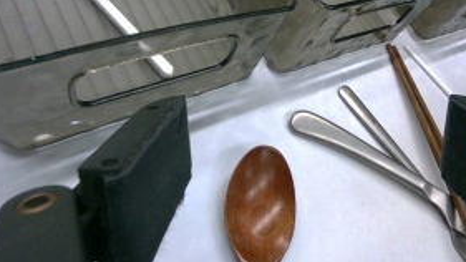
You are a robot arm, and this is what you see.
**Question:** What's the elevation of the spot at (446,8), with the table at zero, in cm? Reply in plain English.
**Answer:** Measured up from the table, the spot at (446,8) is at 4.4cm.

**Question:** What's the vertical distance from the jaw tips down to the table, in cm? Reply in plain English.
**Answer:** The tool tip's height over the table is 11.7cm.

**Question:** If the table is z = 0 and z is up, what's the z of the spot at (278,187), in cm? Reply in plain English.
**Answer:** Measured up from the table, the spot at (278,187) is at 1.5cm.

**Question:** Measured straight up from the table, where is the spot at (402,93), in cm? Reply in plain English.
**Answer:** Relative to the table, the height of the spot at (402,93) is 0.0cm.

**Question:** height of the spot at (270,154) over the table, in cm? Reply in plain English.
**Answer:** The spot at (270,154) is 1.8cm above the table.

